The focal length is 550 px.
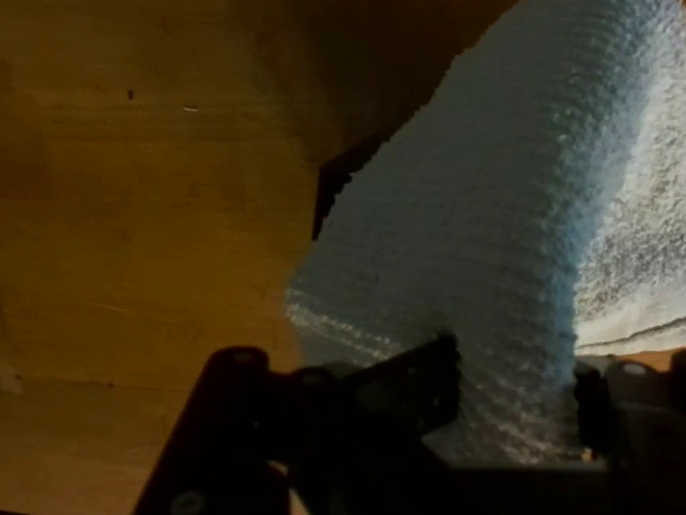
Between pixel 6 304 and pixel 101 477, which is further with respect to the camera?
pixel 101 477

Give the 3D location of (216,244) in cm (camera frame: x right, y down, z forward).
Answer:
(-9.0, -0.9, 39.7)

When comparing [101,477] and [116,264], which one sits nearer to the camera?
[116,264]

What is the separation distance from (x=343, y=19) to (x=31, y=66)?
220mm

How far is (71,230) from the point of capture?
0.418 metres

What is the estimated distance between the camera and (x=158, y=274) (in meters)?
0.414

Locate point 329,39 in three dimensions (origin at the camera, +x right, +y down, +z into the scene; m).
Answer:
(-0.008, -0.133, 0.337)

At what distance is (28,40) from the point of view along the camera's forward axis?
378mm

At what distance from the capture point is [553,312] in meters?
0.128

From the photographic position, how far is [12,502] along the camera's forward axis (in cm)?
52.5

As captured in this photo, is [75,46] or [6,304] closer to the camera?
[75,46]

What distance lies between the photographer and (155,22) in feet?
1.169

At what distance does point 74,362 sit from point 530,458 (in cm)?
42.7

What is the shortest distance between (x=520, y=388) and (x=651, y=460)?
4.0cm

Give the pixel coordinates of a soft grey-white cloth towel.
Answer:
(467,216)

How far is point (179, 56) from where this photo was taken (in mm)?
360

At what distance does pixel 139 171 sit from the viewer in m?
0.391

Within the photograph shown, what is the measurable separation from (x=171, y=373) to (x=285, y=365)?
9.6 cm
